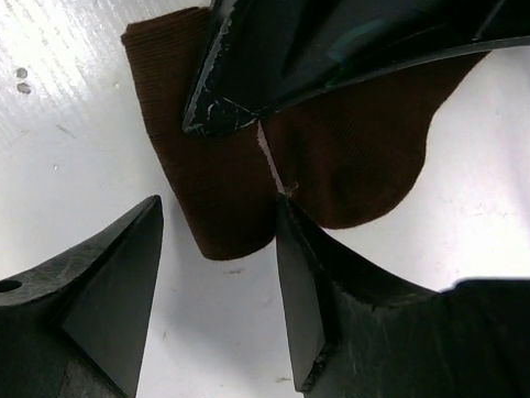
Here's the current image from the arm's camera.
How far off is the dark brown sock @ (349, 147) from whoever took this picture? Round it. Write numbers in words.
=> seventeen centimetres
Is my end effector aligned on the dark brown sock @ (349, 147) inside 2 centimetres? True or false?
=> false
